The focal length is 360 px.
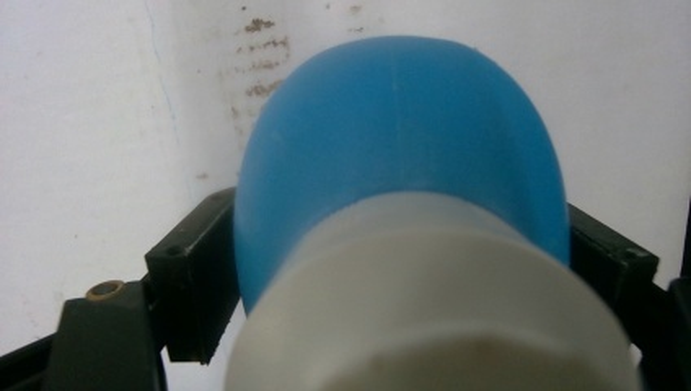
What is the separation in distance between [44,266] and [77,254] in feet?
0.088

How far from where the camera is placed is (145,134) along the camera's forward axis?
215mm

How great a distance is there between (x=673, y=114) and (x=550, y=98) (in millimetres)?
68

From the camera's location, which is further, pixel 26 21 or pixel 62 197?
pixel 62 197

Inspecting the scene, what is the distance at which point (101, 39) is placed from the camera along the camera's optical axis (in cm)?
20.4

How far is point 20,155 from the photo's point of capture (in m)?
0.224

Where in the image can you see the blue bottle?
(400, 153)

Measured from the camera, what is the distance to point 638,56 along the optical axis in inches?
7.41

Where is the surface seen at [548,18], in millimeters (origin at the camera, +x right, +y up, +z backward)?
(108, 94, -186)

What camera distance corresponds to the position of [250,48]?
20.0 centimetres

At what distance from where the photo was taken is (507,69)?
0.193 meters

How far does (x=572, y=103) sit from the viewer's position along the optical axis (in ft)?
0.641

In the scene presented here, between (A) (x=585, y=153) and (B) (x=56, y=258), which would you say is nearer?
(A) (x=585, y=153)

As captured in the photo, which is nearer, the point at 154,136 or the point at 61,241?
the point at 154,136

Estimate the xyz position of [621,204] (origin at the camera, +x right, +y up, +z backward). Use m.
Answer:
(0.163, -0.005, -0.207)

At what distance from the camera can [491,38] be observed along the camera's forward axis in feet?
0.624

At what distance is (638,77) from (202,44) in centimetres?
24.1

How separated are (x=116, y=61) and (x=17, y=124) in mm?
80
